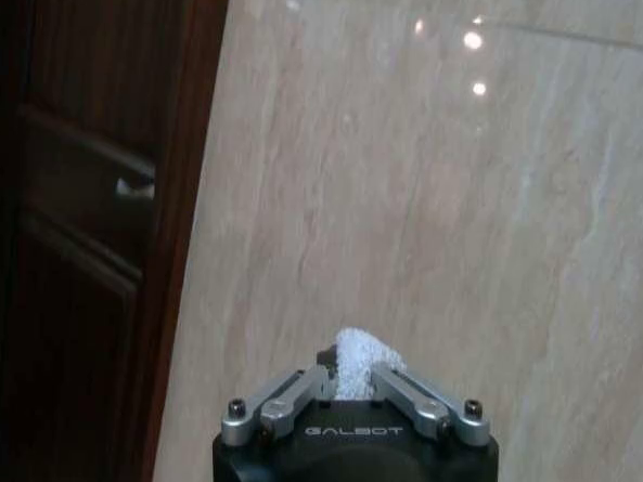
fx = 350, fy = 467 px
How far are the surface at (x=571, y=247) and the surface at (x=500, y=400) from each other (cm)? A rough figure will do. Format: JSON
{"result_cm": 11}
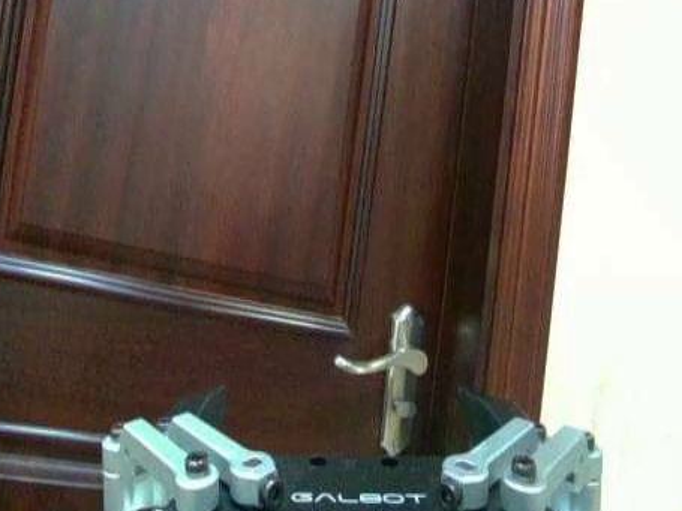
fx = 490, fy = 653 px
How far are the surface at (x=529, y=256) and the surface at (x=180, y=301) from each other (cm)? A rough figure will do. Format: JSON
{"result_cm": 40}
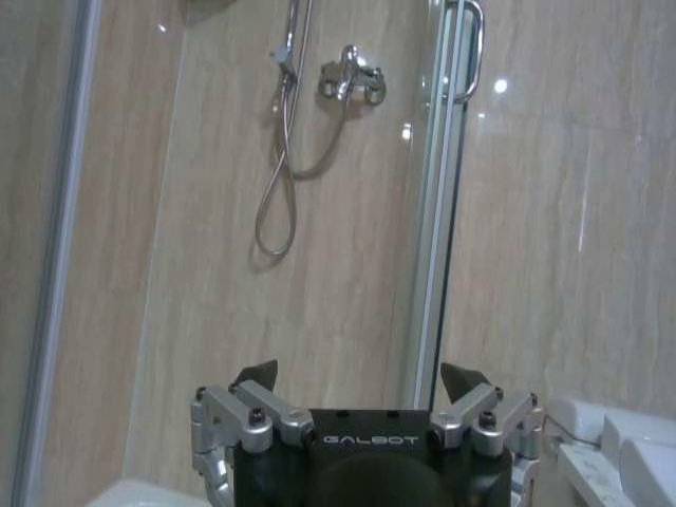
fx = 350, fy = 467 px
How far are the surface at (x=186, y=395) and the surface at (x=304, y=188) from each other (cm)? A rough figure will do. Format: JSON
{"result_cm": 57}
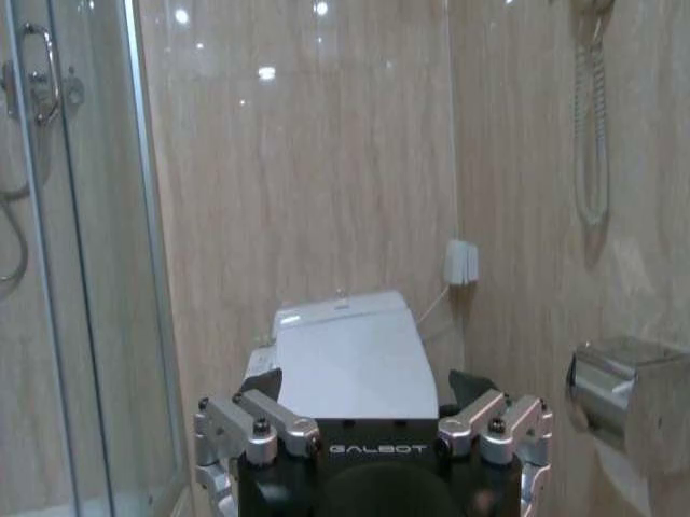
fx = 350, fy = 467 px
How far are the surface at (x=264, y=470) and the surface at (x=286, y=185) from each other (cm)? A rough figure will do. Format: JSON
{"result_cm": 112}
